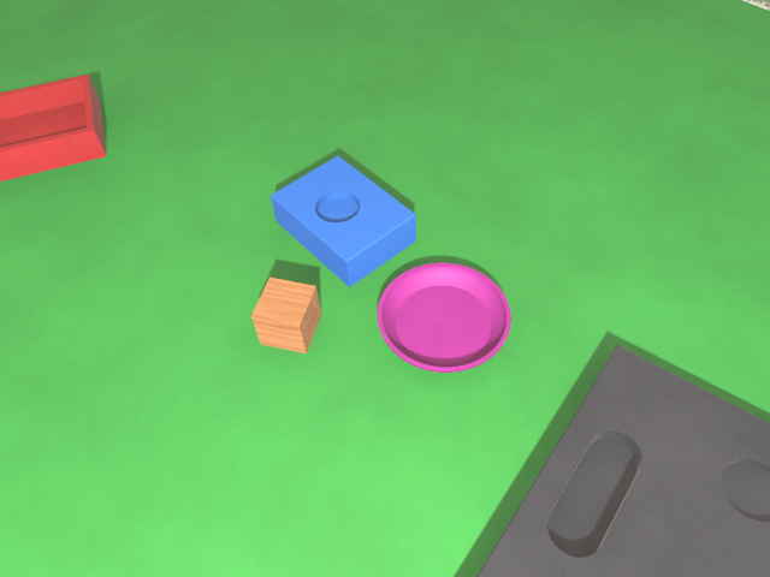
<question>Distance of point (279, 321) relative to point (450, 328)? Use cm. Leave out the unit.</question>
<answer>8.4</answer>
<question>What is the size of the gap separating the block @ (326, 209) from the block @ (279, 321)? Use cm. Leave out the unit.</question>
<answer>2.2</answer>
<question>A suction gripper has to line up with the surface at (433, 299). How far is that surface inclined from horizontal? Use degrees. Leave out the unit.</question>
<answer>0</answer>
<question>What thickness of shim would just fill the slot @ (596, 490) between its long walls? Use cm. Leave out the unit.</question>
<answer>2.1</answer>
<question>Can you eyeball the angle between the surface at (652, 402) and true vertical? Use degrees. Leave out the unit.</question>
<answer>90</answer>
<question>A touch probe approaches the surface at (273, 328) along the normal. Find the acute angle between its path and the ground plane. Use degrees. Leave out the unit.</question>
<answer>0</answer>
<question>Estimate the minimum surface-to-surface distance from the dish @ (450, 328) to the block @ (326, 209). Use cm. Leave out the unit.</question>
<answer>1.8</answer>
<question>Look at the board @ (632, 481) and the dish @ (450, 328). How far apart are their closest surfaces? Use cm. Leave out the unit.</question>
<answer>4.3</answer>
